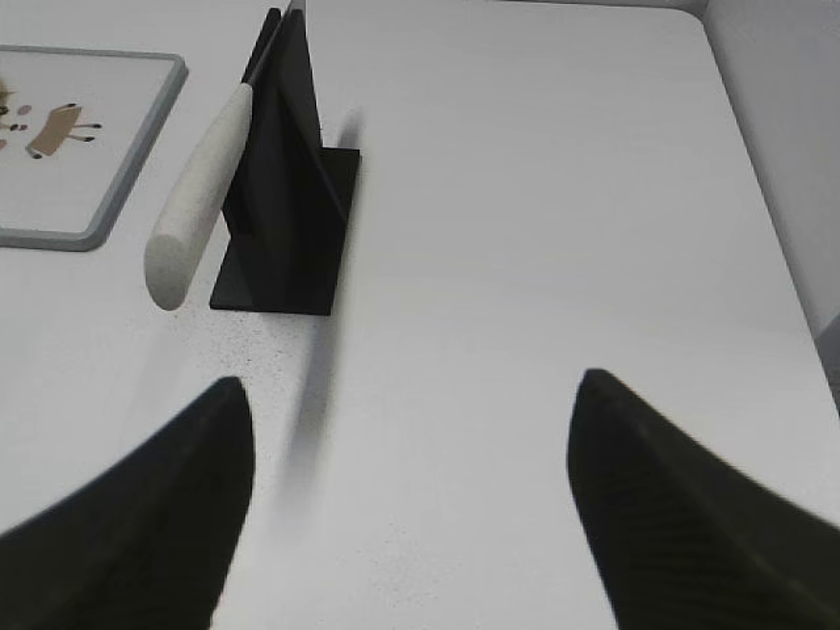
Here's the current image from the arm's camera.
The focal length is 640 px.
A grasp on the handle requires a jaw opening of about 2.1 cm.
The depth of the handle is 27.5 cm.
